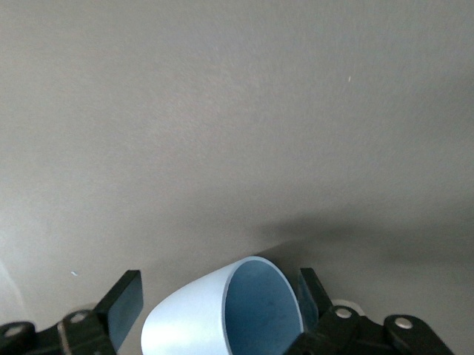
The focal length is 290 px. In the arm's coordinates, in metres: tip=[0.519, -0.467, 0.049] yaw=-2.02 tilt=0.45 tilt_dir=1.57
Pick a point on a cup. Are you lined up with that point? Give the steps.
Cup: at (239, 310)
Going straight down, the gripper lands at: (221, 289)
Error right in the picture ≈ -0.007 m (as if seen from straight overhead; perspective puts the point's pixel right of the landing spot)
Error up in the picture ≈ -0.048 m
Picture right, in the arm's axes = (cos(yaw), sin(yaw)) = (cos(-2.02), sin(-2.02)) = (-0.434, -0.901)
Picture up, in the arm's axes = (-sin(yaw), cos(yaw)) = (0.901, -0.434)
Move = error right × picture right + error up × picture up = -0.007 × (-0.434, -0.901) + (-0.048) × (0.901, -0.434) = (-0.040, 0.027) m
New position = tip + move = (0.519, -0.467) + (-0.040, 0.027) = (0.479, -0.440) m
Length of the move = √((-0.040)² + 0.027²) = 0.048 m
Lined up (within 0.02 m)? 0.048 ≥ 0.02, so no
